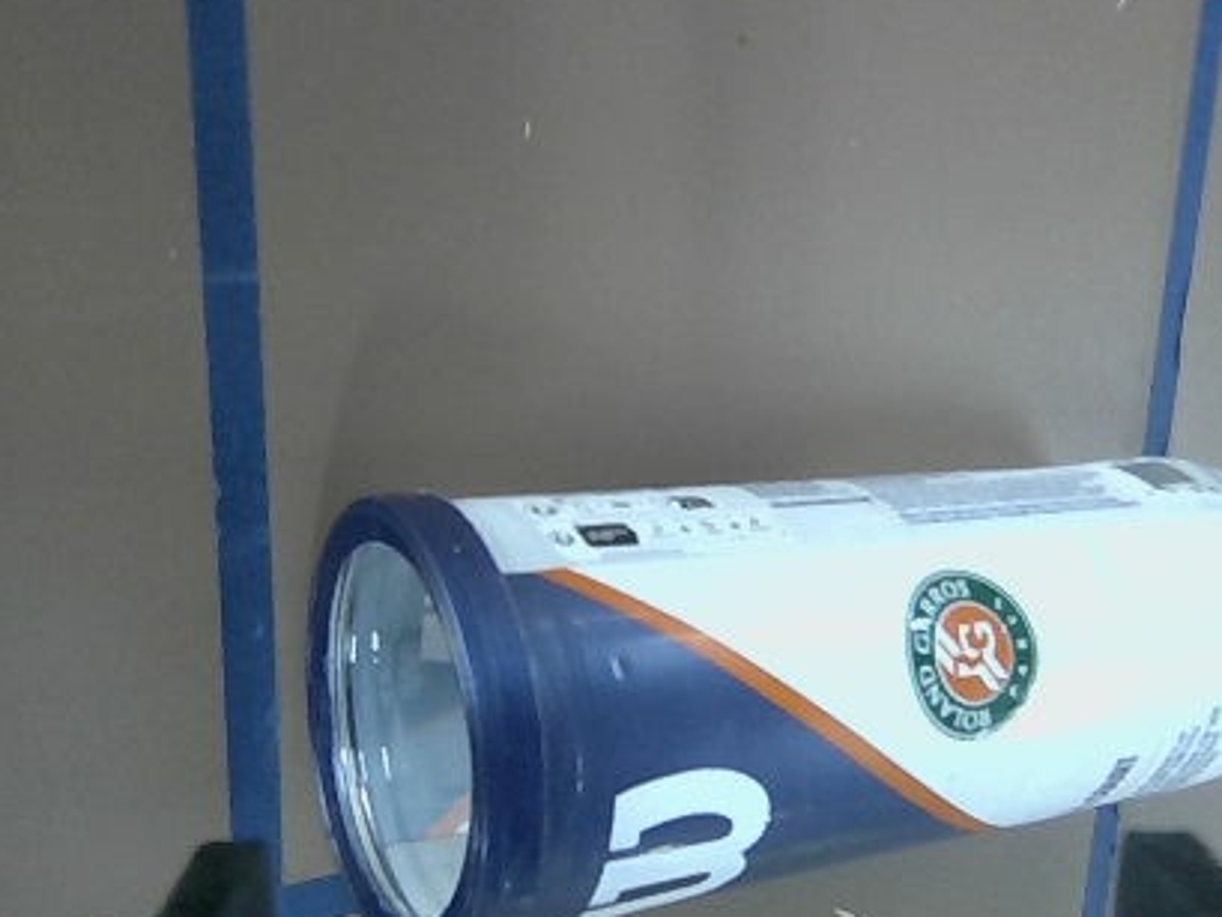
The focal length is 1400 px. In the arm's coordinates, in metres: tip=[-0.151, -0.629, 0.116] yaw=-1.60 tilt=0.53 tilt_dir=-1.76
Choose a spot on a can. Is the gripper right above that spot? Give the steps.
Can: pixel (599, 706)
Where the gripper would land: (503, 707)
Offset right in the image ≈ 0.015 m
Offset up in the image ≈ -0.003 m
Image right, in the arm's axes = (cos(yaw), sin(yaw)) = (cos(-1.60), sin(-1.60)) = (-0.029, -1.000)
Image up, in the arm's axes = (-sin(yaw), cos(yaw)) = (1.000, -0.029)
Move = offset right · image right + offset up · image up = 0.015 · (-0.029, -1.000) + (-0.003) · (1.000, -0.029) = (-0.003, -0.015) m
Goal = tip + move = (-0.151, -0.629) + (-0.003, -0.015) = (-0.154, -0.644) m
Distance to move = √((-0.003)² + (-0.015)²) = 0.015 m
Lined up (within 0.02 m)? 0.015 < 0.02, so yes
